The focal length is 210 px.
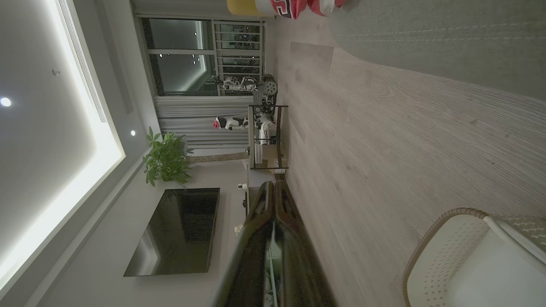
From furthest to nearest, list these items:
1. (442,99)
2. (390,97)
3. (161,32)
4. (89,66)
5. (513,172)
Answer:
(161,32) → (89,66) → (390,97) → (442,99) → (513,172)

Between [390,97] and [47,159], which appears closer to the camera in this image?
[390,97]

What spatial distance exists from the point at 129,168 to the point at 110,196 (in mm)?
683

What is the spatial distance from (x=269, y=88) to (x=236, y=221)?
1990 millimetres

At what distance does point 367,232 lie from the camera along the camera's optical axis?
0.93 metres

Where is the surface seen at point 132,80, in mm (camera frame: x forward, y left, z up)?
(3598, 2387, 1250)

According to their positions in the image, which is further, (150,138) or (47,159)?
(150,138)

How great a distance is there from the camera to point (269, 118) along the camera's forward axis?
3.75 meters

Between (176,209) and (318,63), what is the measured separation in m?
2.39

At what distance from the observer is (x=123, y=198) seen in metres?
3.06

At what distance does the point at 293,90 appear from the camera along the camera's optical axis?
7.203 ft

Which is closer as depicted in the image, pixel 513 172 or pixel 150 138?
pixel 513 172

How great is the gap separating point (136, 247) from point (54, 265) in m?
0.79

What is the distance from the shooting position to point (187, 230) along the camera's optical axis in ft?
7.95

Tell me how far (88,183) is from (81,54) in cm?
171.2

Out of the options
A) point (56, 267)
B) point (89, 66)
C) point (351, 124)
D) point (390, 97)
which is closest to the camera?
point (390, 97)

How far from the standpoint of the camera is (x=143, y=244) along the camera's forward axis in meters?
2.32

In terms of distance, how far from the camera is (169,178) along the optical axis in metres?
3.44

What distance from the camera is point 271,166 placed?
2568mm

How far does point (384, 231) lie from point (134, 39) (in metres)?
4.18

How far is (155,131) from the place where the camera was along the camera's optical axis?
4037mm

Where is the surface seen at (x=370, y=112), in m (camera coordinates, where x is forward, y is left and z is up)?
(0.863, -0.394, 0.168)

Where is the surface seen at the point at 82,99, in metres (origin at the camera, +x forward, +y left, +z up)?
(2.894, 2.639, 0.758)
